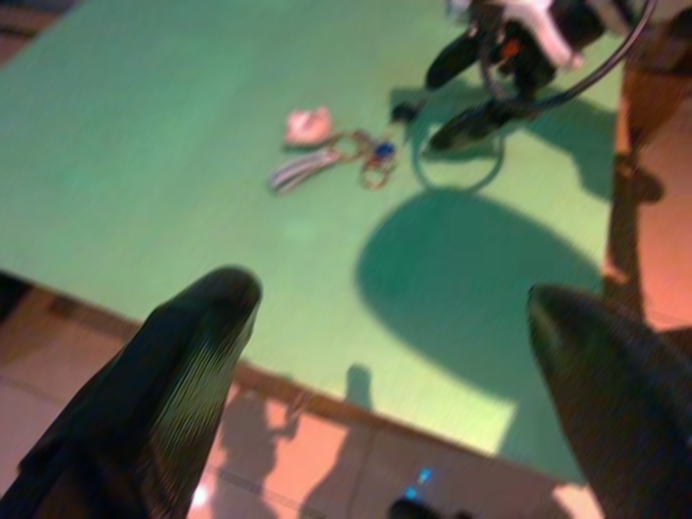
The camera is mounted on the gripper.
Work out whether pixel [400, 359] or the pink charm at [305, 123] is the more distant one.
pink charm at [305, 123]
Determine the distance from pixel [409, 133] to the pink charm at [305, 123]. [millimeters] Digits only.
92
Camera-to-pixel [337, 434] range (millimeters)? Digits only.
788
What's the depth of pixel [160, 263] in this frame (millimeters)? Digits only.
340
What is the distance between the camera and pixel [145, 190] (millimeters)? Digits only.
374
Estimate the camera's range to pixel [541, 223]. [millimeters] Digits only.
354
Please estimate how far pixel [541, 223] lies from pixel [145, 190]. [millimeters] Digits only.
327
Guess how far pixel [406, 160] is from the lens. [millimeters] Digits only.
382
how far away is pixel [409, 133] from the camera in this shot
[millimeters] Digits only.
395
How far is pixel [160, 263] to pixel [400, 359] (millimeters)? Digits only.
195
